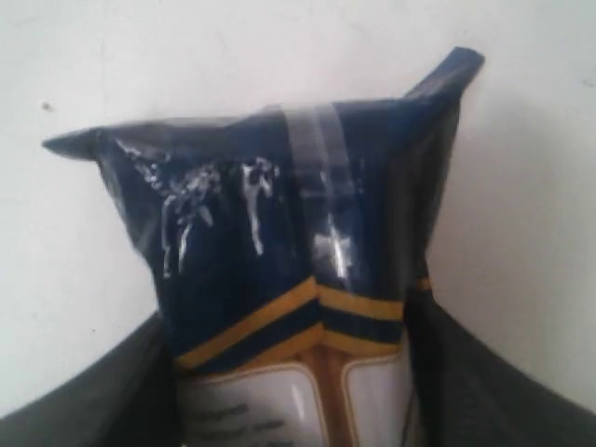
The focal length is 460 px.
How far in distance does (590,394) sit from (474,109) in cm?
7.9

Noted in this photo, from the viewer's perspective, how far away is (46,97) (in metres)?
0.12

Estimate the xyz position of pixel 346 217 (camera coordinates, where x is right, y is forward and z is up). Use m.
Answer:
(0.009, 0.082, -0.003)

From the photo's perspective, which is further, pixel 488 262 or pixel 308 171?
pixel 488 262

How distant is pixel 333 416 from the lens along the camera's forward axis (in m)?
0.09

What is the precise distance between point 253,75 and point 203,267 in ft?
0.20

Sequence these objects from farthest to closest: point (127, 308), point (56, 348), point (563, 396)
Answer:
point (56, 348) → point (127, 308) → point (563, 396)

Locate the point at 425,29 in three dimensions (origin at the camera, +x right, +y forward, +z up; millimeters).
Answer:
(35, 126, 47)

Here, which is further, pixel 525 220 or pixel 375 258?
pixel 525 220

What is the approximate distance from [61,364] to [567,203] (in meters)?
0.13

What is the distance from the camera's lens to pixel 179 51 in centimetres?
12.1

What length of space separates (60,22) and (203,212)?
7.2 centimetres

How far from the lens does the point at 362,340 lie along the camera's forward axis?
8.8 cm

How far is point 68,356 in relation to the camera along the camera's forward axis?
84 millimetres

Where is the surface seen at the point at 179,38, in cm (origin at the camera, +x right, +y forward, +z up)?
(-3.1, 12.1, 4.3)

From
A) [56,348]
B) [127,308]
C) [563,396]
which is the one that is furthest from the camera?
[56,348]

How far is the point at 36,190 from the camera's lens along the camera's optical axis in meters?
0.12

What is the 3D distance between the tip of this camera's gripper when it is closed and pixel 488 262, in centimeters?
5.7

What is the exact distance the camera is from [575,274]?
135 mm

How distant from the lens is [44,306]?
123mm

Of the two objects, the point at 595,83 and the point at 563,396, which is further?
the point at 595,83

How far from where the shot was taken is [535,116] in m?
0.13

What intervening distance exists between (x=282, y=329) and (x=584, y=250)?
0.10 metres

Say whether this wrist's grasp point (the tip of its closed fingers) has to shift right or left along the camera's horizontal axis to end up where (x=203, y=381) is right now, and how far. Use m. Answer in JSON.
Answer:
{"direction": "left", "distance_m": 0.020}

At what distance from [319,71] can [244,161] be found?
0.05 meters

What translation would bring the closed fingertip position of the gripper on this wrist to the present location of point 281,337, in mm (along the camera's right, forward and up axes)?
(-5, -31, 6)
